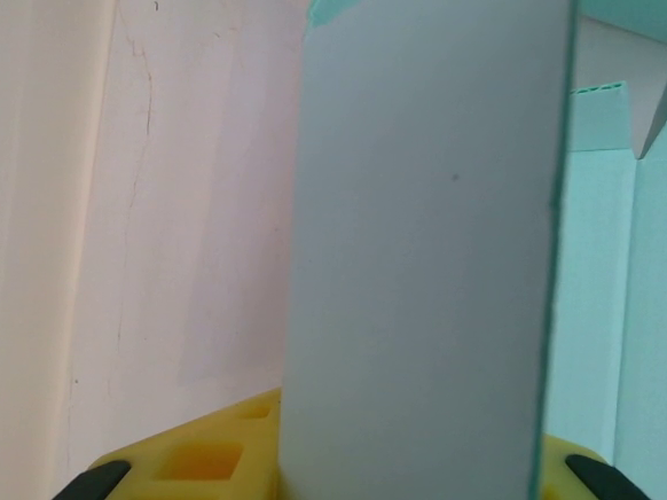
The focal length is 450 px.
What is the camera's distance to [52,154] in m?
0.33

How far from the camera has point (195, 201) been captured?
0.816ft

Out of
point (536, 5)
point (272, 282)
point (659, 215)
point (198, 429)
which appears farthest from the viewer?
point (272, 282)

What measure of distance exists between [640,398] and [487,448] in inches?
3.91

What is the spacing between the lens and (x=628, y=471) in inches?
4.80

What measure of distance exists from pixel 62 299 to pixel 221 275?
0.20 m

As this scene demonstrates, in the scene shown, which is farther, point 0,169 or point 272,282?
point 0,169

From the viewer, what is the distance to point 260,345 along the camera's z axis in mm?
214

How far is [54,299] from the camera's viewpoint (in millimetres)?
358

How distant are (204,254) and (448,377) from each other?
209mm

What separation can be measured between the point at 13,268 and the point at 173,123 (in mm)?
183

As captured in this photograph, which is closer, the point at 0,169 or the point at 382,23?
the point at 382,23

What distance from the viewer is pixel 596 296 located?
0.13m

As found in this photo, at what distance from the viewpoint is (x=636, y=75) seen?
12.0 centimetres

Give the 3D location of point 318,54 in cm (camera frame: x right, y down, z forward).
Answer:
(-0.2, -2.5, 5.8)

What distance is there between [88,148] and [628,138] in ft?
1.13

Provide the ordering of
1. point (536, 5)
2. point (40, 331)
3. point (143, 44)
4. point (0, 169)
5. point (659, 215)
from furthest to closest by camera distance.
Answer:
point (40, 331), point (0, 169), point (143, 44), point (659, 215), point (536, 5)

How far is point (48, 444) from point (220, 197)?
29.7cm

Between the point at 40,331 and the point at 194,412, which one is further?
the point at 40,331

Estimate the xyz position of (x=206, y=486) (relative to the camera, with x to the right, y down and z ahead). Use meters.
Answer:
(-0.017, 0.031, 0.059)

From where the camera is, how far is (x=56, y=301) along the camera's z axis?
0.36 metres

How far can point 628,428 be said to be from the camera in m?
0.12

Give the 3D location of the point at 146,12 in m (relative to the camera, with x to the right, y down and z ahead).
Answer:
(-0.119, -0.152, 0.285)
